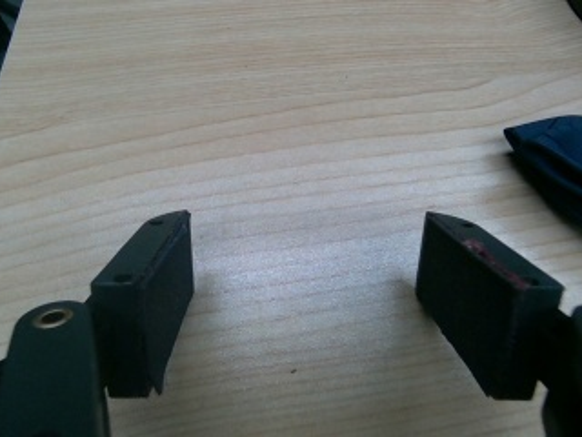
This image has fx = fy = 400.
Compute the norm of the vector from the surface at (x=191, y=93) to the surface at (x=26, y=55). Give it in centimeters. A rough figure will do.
Just about 7 centimeters.
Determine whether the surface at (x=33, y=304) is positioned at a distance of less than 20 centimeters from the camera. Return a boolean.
True
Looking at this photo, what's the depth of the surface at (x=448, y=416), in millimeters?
93 millimeters or so.
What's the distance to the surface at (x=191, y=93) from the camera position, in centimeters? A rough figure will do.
It's about 14 centimeters away.
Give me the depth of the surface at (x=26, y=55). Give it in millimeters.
About 154 millimeters from the camera.
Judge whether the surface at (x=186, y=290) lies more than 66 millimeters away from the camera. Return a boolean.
True
